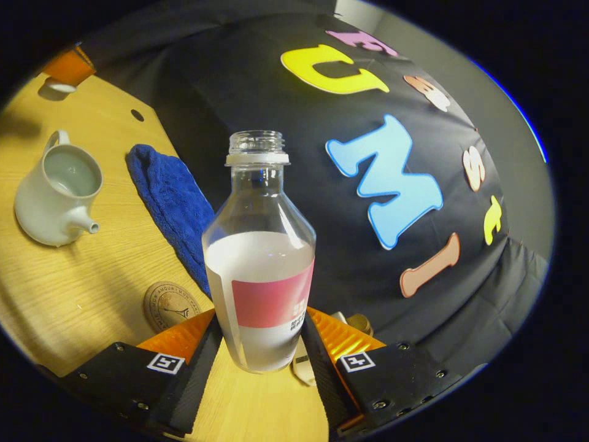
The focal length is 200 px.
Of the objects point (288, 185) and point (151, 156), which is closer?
point (151, 156)

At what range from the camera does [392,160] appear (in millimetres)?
475

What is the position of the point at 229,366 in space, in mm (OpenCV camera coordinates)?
(-79, 234, 194)

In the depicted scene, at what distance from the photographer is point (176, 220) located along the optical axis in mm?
276

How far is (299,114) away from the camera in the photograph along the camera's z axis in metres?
0.446

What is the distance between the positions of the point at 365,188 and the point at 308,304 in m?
0.378

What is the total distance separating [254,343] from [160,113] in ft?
2.244

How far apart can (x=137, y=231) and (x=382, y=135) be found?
606 millimetres

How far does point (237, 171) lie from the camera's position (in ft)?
0.274

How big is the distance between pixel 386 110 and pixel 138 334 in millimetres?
761

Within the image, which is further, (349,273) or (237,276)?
(349,273)

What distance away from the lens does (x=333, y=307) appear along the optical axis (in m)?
0.504

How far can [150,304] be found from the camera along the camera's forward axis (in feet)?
0.513

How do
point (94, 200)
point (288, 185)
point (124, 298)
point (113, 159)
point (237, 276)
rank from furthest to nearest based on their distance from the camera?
1. point (288, 185)
2. point (113, 159)
3. point (94, 200)
4. point (124, 298)
5. point (237, 276)

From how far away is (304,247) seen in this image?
0.087 m

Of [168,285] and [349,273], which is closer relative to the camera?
[168,285]

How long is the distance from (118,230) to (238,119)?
0.426 meters

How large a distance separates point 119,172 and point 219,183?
10.20 inches

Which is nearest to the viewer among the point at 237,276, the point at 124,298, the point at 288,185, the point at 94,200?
the point at 237,276

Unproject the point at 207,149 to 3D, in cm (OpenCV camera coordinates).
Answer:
(-22.2, -21.8, 45.2)

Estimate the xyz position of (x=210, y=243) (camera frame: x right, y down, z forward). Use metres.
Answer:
(-0.037, 0.011, 0.080)

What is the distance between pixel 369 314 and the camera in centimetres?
51.4

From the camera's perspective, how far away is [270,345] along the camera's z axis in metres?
0.094
